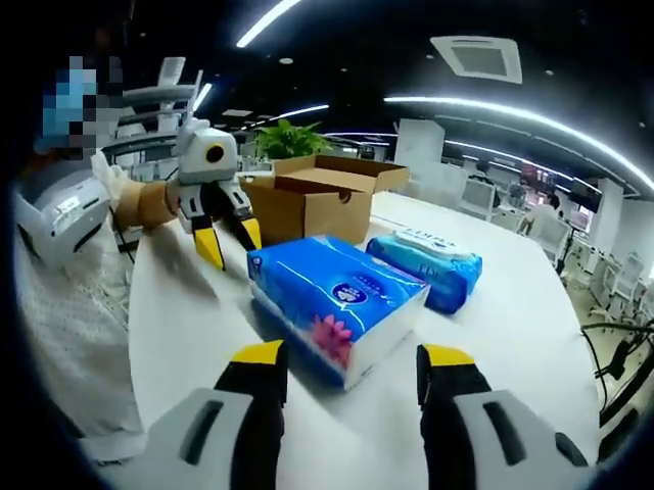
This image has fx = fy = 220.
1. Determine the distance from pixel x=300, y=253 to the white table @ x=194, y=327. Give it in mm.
120 mm
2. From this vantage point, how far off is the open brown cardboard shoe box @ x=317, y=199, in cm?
26.1 cm
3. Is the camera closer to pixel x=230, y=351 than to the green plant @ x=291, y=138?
Yep
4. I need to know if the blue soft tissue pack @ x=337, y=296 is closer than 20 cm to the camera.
Yep
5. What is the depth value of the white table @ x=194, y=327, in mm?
146 mm
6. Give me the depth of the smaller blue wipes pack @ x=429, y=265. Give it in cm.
22.0 cm
